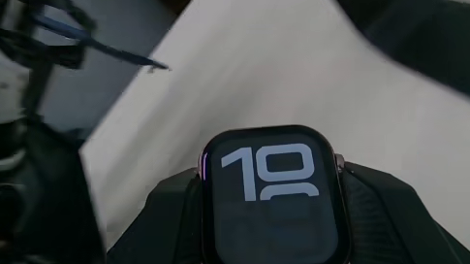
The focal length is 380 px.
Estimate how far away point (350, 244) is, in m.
0.08
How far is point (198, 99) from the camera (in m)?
0.44
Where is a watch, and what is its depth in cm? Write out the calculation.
Pixel: (274, 207)
Opposite edges: (203, 212), (343, 202)
Apparent span = √((343 − 203)² + (212 − 202)²) = 140 px
Real span ≈ 3.3 cm
Depth = focal length × real span / apparent span = 380 × 3.3 / 140 = 9.0 cm
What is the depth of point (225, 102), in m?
0.39
